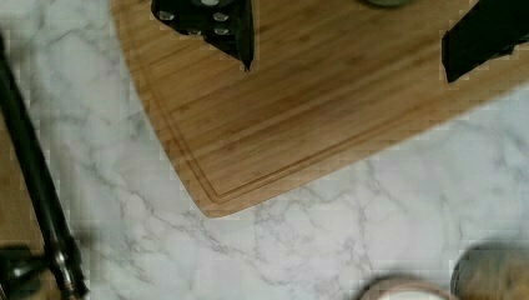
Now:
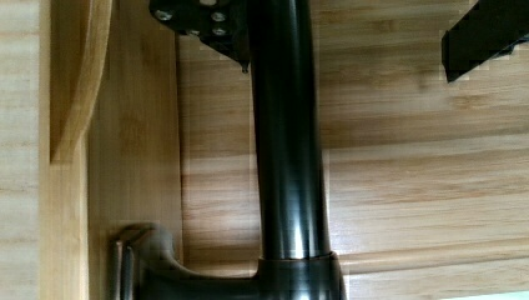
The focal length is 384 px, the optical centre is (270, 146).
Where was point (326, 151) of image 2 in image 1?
[300, 106]
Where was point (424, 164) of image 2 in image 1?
[347, 96]
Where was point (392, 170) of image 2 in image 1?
[333, 104]
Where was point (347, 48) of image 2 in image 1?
[295, 55]
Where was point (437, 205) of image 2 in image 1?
[359, 113]
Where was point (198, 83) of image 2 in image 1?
[232, 95]
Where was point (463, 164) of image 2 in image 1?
[365, 90]
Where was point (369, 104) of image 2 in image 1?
[313, 77]
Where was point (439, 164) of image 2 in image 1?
[354, 94]
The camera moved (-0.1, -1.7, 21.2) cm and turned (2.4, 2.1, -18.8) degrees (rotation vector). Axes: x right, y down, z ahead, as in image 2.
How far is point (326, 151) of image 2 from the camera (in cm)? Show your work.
In image 1: (300, 106)
Lens distortion: small
With the camera's turn undone = (300, 106) rotated by (-2.4, -2.1, 18.8) degrees = (295, 131)
Shift in x = 295 - 326 = -31 px
Pixels from centre = 295 - 270 = 25 px
Depth = (focal length · move right - pixels from centre · move ahead) / shift = (384 · (-0.1) - 25 · 21.2) / (-31) = (-38.4 - 530) / (-31) = -568.4 / (-31) = 18.3 cm
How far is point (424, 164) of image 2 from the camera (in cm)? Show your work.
In image 1: (347, 96)
Lens distortion: small
With the camera's turn undone = (347, 96) rotated by (-2.4, -2.1, 18.8) degrees = (342, 137)
Shift in x = 342 - 424 = -82 px
Pixels from centre = 342 - 270 = 72 px
Depth = (focal length · move right - pixels from centre · move ahead) / shift = (384 · (-0.1) - 72 · 21.2) / (-82) = (-38.4 - 1526.4) / (-82) = -1564.8 / (-82) = 19.1 cm
